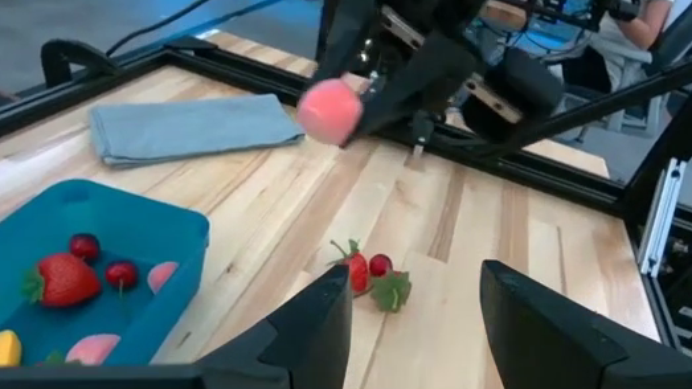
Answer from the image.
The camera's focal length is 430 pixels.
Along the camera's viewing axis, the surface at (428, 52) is nine inches out.
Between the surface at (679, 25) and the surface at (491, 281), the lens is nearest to the surface at (491, 281).
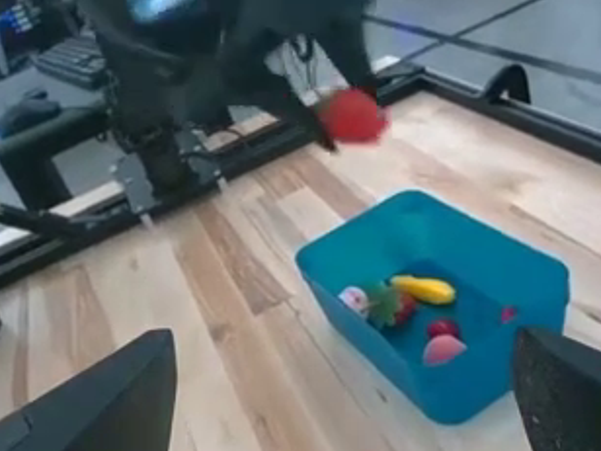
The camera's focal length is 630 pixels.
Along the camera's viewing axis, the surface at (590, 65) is one hundred twelve inches out.
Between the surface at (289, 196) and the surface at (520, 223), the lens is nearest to the surface at (520, 223).
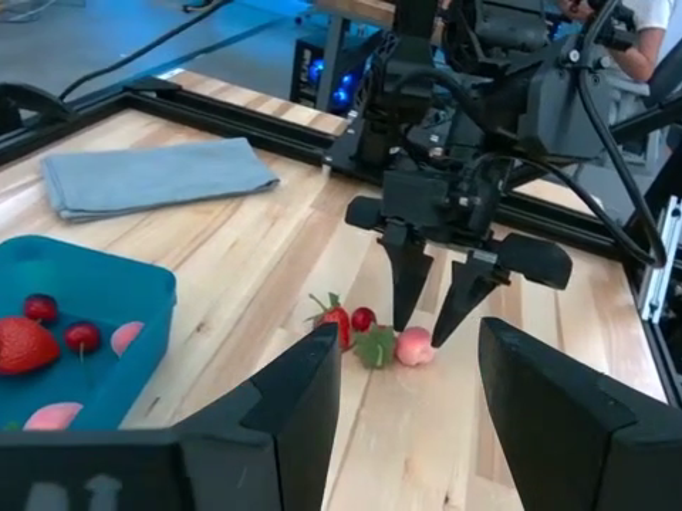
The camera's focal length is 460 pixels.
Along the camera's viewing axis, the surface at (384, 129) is twenty-three inches out.
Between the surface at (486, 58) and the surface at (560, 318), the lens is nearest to the surface at (486, 58).
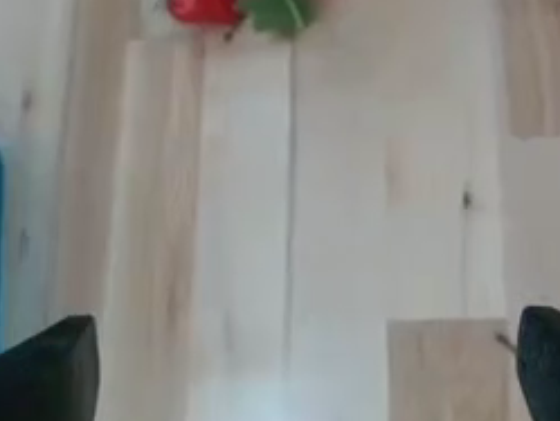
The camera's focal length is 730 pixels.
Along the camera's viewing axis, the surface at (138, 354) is thirteen inches out.
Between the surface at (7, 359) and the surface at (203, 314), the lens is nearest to the surface at (7, 359).
